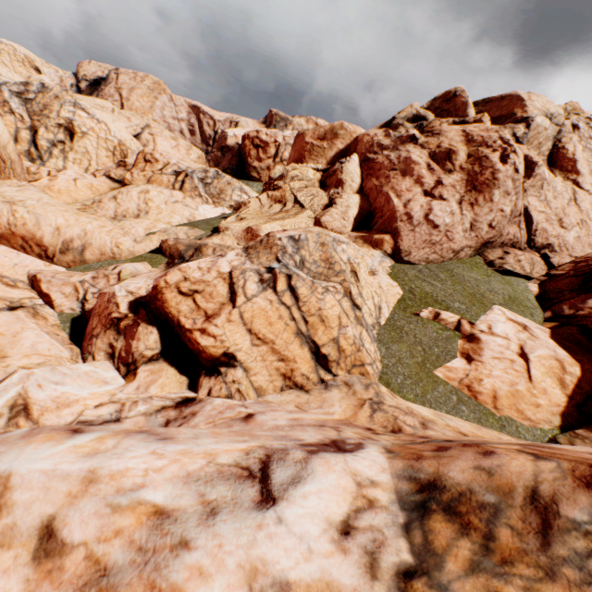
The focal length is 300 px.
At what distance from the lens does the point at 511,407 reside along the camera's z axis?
24.7ft

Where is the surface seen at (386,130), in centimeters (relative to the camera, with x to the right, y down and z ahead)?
(459, -841, 1508)

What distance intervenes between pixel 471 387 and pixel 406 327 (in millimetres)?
2312

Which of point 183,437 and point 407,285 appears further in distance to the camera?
point 407,285

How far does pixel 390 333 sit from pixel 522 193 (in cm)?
999

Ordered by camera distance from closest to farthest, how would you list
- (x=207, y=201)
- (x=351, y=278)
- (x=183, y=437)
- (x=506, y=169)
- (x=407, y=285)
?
(x=183, y=437) < (x=351, y=278) < (x=407, y=285) < (x=506, y=169) < (x=207, y=201)

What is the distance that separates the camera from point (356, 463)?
3.10 metres

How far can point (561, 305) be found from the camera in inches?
395

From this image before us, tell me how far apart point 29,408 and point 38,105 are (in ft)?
160

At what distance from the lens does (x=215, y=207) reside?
1664 centimetres

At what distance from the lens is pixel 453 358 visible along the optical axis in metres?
8.48

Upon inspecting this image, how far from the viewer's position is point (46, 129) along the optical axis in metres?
35.6

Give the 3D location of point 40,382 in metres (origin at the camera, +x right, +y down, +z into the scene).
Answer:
(-4.76, 1.61, 5.51)

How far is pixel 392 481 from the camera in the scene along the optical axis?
3.02m

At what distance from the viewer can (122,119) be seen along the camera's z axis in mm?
54469

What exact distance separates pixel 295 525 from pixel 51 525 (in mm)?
1715

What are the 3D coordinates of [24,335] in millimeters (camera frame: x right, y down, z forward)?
(-6632, 960, 7230)

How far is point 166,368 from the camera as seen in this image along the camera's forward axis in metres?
7.07

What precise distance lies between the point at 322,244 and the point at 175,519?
7052mm

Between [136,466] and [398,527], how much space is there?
2267mm

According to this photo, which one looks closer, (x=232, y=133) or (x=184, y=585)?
(x=184, y=585)

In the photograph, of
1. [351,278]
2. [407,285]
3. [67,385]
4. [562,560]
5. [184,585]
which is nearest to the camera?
[184,585]

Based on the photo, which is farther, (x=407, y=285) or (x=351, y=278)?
(x=407, y=285)
